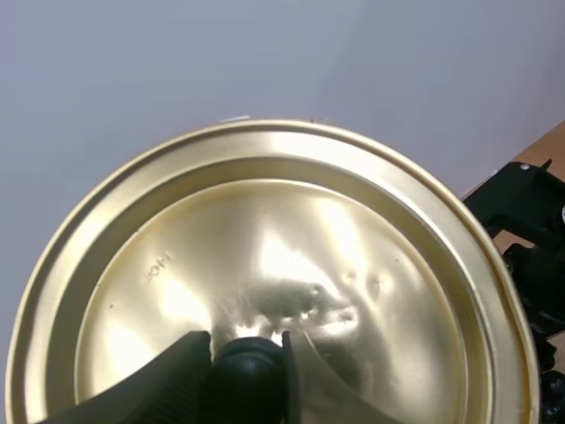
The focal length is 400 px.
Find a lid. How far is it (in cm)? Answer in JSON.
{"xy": [246, 228], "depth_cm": 14.5}
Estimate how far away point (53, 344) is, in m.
0.14
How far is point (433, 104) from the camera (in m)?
0.46
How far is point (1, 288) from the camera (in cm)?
32.6
